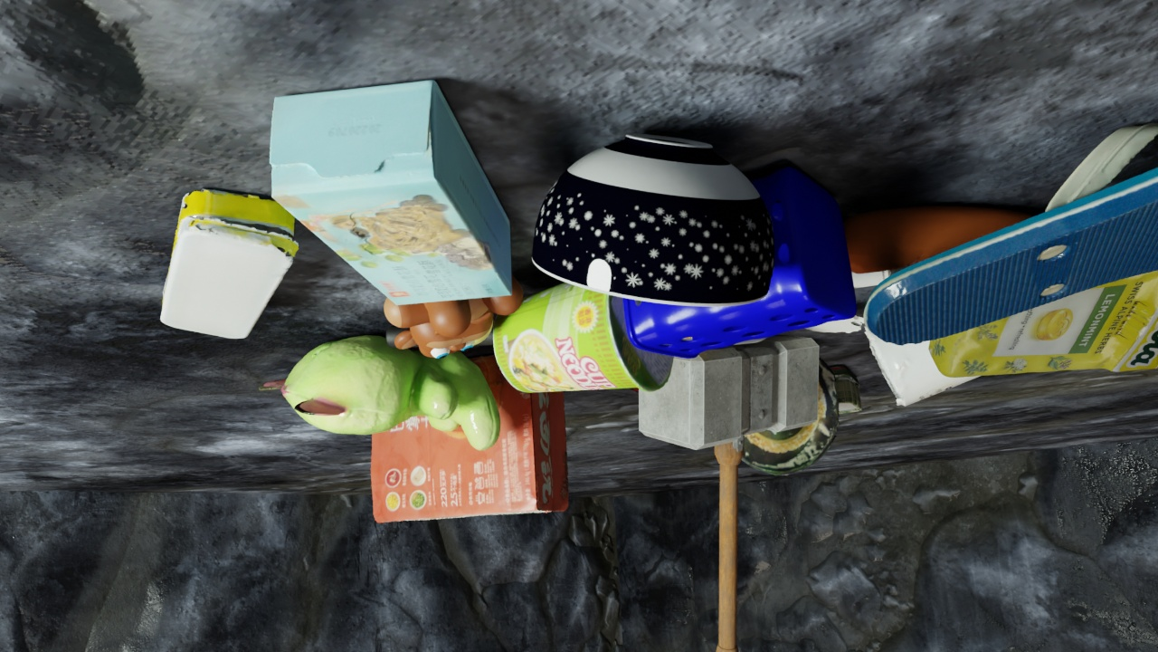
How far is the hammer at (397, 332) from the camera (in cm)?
70.0
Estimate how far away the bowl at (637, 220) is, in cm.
41.0
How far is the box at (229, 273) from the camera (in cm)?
54.1
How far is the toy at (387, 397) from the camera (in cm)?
77.6
